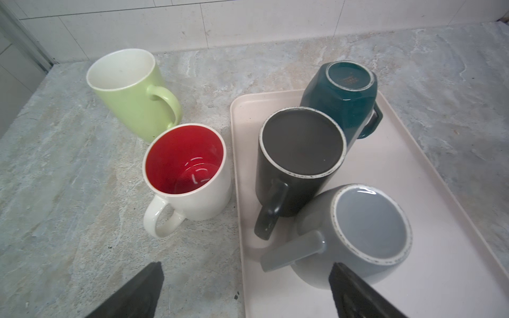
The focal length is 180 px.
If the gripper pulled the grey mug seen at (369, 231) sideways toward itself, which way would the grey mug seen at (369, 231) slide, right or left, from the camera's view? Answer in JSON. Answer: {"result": "left"}
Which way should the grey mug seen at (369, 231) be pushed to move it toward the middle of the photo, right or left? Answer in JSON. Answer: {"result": "left"}
